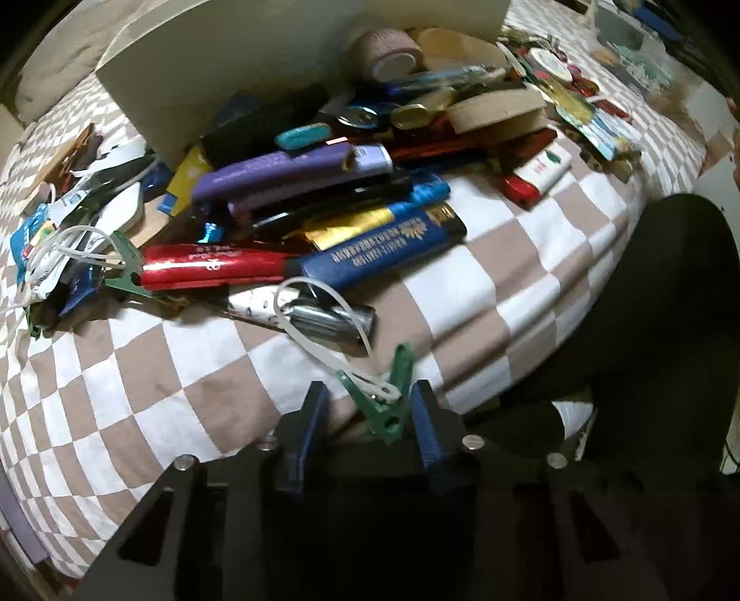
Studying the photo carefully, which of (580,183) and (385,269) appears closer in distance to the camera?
(385,269)

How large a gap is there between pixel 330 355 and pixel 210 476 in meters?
0.07

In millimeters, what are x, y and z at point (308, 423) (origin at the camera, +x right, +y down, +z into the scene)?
(-20, 37, 92)

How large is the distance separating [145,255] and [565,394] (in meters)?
0.34

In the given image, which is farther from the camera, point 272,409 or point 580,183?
point 580,183

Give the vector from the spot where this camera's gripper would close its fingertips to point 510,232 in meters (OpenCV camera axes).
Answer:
(0.080, -0.081, 0.008)

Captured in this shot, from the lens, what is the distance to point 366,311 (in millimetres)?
122

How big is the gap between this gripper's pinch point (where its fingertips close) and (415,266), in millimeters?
64

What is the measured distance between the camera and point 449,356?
0.425ft

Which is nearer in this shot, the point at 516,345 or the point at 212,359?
the point at 212,359

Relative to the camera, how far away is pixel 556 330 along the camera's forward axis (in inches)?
5.82

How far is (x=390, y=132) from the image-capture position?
0.390ft

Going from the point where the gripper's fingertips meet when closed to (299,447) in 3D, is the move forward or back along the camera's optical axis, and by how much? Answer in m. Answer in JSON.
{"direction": "back", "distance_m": 0.052}

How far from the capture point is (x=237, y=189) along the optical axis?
10.9 centimetres

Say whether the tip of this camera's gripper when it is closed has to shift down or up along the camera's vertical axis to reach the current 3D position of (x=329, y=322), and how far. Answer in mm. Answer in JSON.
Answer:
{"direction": "up", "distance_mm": 32}

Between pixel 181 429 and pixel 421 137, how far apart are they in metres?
0.19

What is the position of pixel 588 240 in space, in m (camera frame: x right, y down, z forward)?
(0.139, -0.048, 0.134)

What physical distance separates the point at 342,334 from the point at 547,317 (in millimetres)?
116

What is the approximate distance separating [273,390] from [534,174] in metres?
0.19

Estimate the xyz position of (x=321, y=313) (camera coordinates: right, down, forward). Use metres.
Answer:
(-0.019, -0.001, 0.119)

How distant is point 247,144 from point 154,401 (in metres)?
0.14

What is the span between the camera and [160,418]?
4.34 inches

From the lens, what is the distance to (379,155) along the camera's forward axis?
114mm

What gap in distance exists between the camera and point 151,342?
119 mm

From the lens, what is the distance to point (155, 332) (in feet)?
0.40
